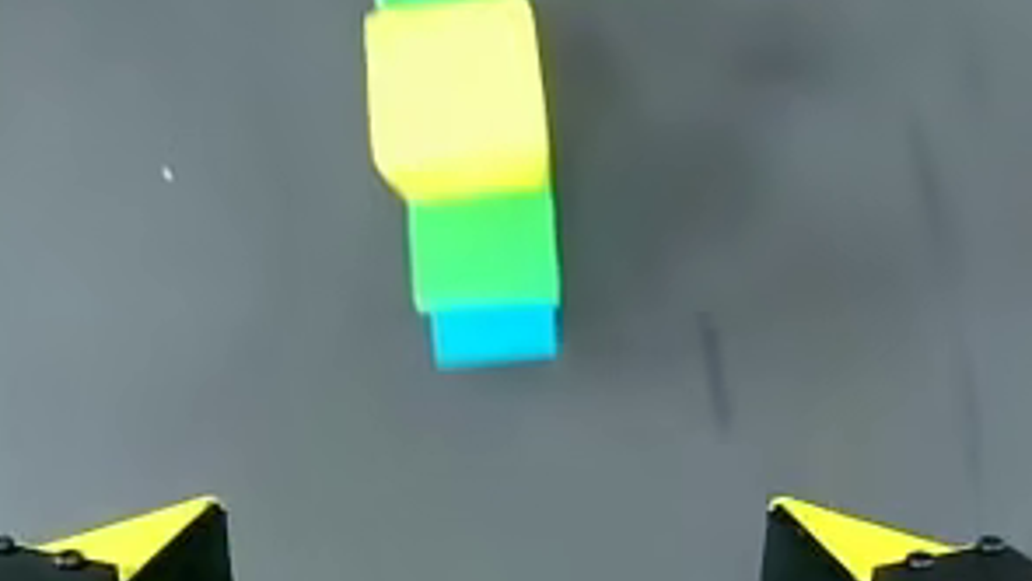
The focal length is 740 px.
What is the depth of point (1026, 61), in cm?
21.0
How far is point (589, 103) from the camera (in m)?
0.216
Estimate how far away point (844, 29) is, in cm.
21.4
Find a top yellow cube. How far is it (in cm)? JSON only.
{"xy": [456, 103], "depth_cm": 12.7}
